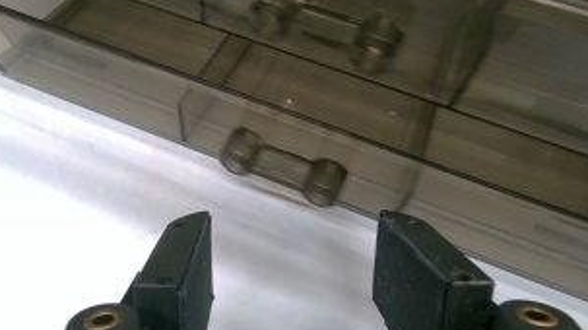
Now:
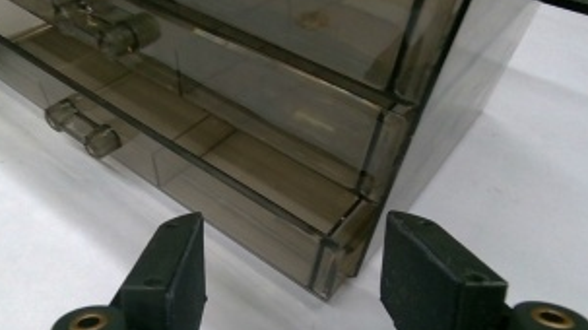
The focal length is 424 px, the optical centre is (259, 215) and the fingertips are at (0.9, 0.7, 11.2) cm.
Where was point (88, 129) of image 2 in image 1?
[296, 167]
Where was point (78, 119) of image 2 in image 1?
[271, 154]
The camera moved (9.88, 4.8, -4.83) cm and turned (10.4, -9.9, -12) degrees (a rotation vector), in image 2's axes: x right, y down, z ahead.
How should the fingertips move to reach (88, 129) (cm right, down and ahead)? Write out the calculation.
Same point in image 1: (296, 167)
Lens distortion: small
With the camera's turn undone = (296, 167) rotated by (-10.4, 9.9, 12) degrees = (373, 260)
Parallax in x = 373 - 88 = 285 px
Pixels from centre = 373 - 259 = 114 px
Depth = (focal length * move right - pixels from centre * move ahead) / parallax = (424 * 9.88 - 114 * (-4.83)) / 285 = (4189.12 - (-550.62)) / 285 = 4739.74 / 285 = 16.6 cm
Right of the camera = (x - centre x) * depth / focal length = (88 - 259) * 16.6 / 424 = -6.7 cm
Down from the camera = (y - centre y) * depth / focal length = (129 - 215) * 16.6 / 424 = -3.4 cm
Offset = (right, down, depth) - fingertips = (-6.7, -3.4, 16.6) - (0.9, 0.7, 11.2) = (-7.6, -4.1, 5.4) cm
Is that point where the fingertips would close? no
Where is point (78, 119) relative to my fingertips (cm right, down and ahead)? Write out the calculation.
Same point in image 1: (271, 154)
Lens distortion: small
With the camera's turn undone = (271, 154) rotated by (-10.4, 9.9, 12) degrees = (349, 242)
Parallax in x = 349 - 78 = 271 px
Pixels from centre = 349 - 259 = 90 px
Depth = (focal length * move right - pixels from centre * move ahead) / parallax = (424 * 9.88 - 90 * (-4.83)) / 271 = (4189.12 - (-434.7)) / 271 = 4623.82 / 271 = 17.1 cm
Right of the camera = (x - centre x) * depth / focal length = (78 - 259) * 17.1 / 424 = -7.3 cm
Down from the camera = (y - centre y) * depth / focal length = (119 - 215) * 17.1 / 424 = -3.9 cm
Offset = (right, down, depth) - fingertips = (-7.3, -3.9, 17.1) - (0.9, 0.7, 11.2) = (-8.2, -4.6, 5.9) cm
Is that point where the fingertips would close? no
